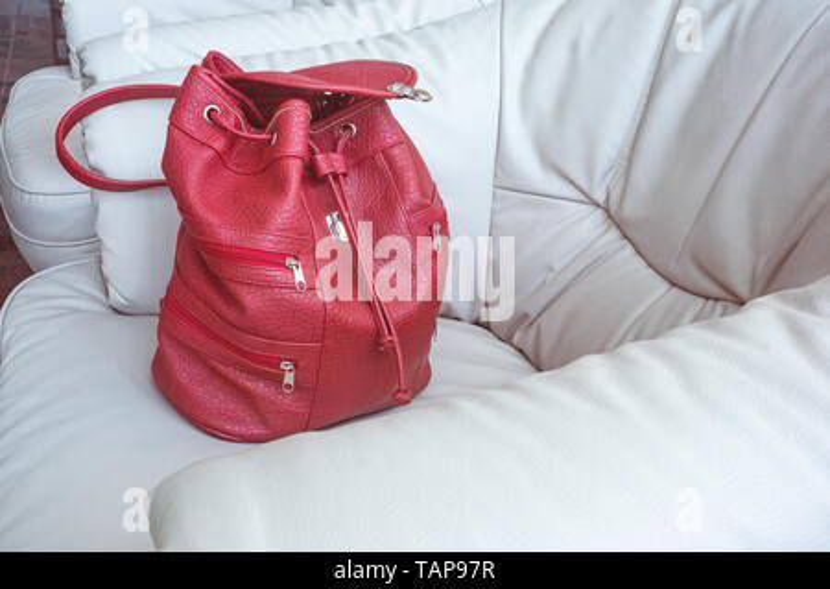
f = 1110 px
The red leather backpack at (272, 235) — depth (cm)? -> 93.9 centimeters
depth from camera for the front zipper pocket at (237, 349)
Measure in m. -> 0.986 meters
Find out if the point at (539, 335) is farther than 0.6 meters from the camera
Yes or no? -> Yes
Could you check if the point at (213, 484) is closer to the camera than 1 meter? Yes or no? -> Yes
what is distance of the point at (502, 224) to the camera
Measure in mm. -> 1222 millimeters
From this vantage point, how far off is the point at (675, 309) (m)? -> 1.072 meters
